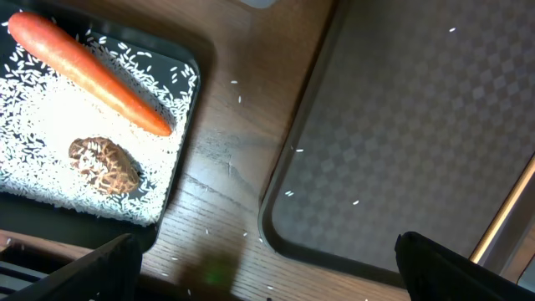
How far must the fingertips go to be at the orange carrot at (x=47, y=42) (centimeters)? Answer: 23.5
